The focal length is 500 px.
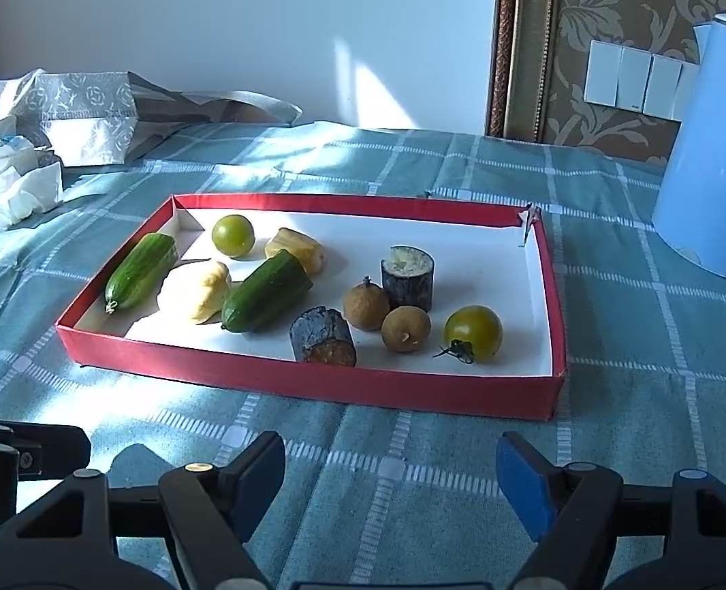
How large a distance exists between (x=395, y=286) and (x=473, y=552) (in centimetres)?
17.2

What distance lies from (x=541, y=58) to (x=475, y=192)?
27.1 cm

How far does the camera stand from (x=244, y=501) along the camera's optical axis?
0.10 metres

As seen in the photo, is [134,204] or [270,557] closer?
[270,557]

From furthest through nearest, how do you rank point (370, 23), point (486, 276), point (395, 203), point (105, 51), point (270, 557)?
point (105, 51) > point (370, 23) > point (395, 203) > point (486, 276) > point (270, 557)

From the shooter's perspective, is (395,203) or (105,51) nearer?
(395,203)

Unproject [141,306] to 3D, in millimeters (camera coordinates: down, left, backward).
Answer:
(7, 165, -356)

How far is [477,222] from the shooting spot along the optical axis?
0.41 metres

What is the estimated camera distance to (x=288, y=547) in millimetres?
215

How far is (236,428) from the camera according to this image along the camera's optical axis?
10.76 inches

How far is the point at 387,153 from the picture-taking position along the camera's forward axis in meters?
0.58

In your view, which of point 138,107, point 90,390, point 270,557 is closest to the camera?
point 270,557

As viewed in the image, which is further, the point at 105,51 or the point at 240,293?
the point at 105,51

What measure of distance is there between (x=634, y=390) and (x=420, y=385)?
14.2 cm

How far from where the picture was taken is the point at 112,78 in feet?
1.72

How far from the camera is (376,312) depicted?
31.8cm

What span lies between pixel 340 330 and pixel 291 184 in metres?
0.28

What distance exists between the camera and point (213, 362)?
27.9cm

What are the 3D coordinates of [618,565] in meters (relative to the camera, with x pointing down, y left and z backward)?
(0.120, -0.112, -0.182)

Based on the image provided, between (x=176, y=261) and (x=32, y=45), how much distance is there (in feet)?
2.94

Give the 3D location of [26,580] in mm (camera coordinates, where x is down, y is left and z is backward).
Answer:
(36, 44, -48)

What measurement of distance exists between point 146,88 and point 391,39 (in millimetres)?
372

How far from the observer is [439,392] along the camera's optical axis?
0.26 meters
